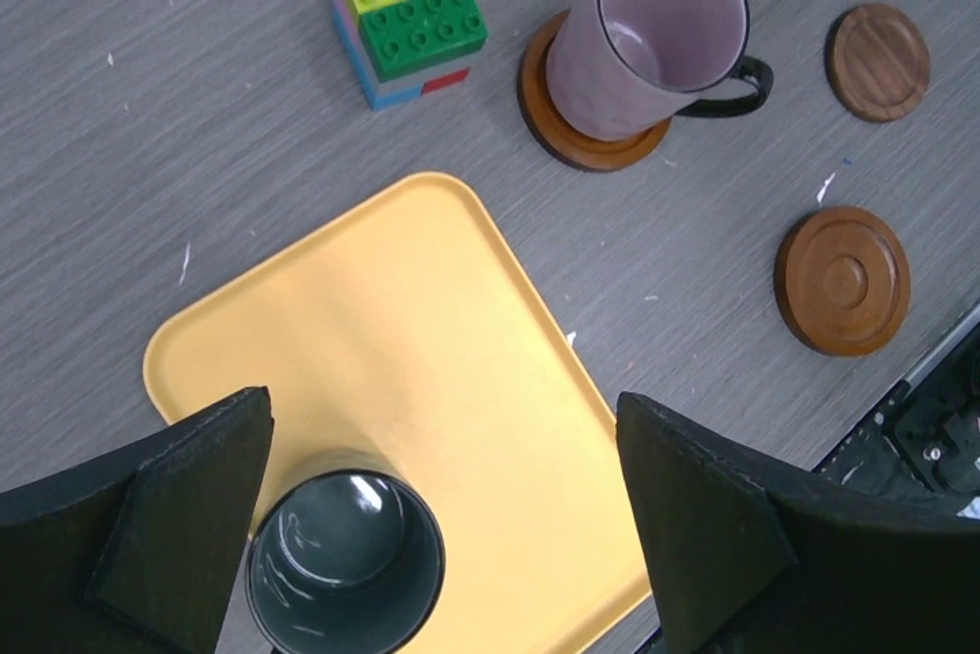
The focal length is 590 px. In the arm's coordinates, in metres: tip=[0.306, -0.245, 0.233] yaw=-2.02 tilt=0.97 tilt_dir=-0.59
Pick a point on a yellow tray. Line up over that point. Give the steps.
Yellow tray: at (389, 326)
Where the gripper would land: (373, 389)
Offset right in the image: about 0.009 m
Offset up in the image: about 0.039 m
Image right, in the arm's axes = (cos(yaw), sin(yaw)) = (cos(-2.02), sin(-2.02)) = (-0.434, -0.901)
Image up, in the arm's axes = (-sin(yaw), cos(yaw)) = (0.901, -0.434)
Move = offset right * image right + offset up * image up = 0.009 * (-0.434, -0.901) + 0.039 * (0.901, -0.434) = (0.031, -0.025) m
Target = tip + move = (0.306, -0.245) + (0.031, -0.025) = (0.337, -0.270) m
Length of the move = sqrt(0.031^2 + (-0.025)^2) = 0.040 m
Lined up already (within 0.02 m)? 0.040 >= 0.02, so no
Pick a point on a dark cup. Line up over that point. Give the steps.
Dark cup: at (345, 559)
Where the gripper would land: (373, 389)
Offset right in the image: about -0.016 m
Offset up in the image: about -0.098 m
Image right, in the arm's axes = (cos(yaw), sin(yaw)) = (cos(-2.02), sin(-2.02)) = (-0.434, -0.901)
Image up, in the arm's axes = (-sin(yaw), cos(yaw)) = (0.901, -0.434)
Move = offset right * image right + offset up * image up = -0.016 * (-0.434, -0.901) + (-0.098) * (0.901, -0.434) = (-0.081, 0.057) m
Target = tip + move = (0.306, -0.245) + (-0.081, 0.057) = (0.225, -0.188) m
Length of the move = sqrt((-0.081)^2 + 0.057^2) = 0.099 m
Lined up already (within 0.02 m)? 0.099 >= 0.02, so no
